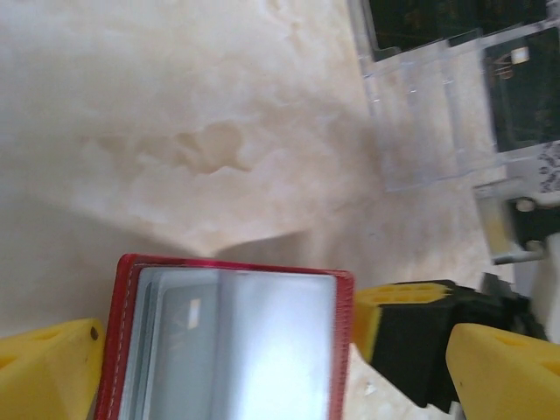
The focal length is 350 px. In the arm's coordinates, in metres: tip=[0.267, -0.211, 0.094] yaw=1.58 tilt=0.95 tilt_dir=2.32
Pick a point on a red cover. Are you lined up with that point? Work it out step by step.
Red cover: at (119, 328)
Spot straight below the gripper: (170, 312)
Gap right in the image ≈ -0.017 m
Gap up in the image ≈ -0.005 m
Image right, in the arm's axes = (cos(yaw), sin(yaw)) = (cos(1.58), sin(1.58)) = (-0.009, 1.000)
Image up, in the arm's axes = (-sin(yaw), cos(yaw)) = (-1.000, -0.009)
Move = gap right × image right + gap up × image up = -0.017 × (-0.009, 1.000) + (-0.005) × (-1.000, -0.009) = (0.005, -0.017) m
Target = tip + move = (0.267, -0.211) + (0.005, -0.017) = (0.272, -0.228) m
Distance to move = √(0.005² + (-0.017)²) = 0.018 m
Lined up (within 0.02 m)? 0.018 < 0.02, so yes
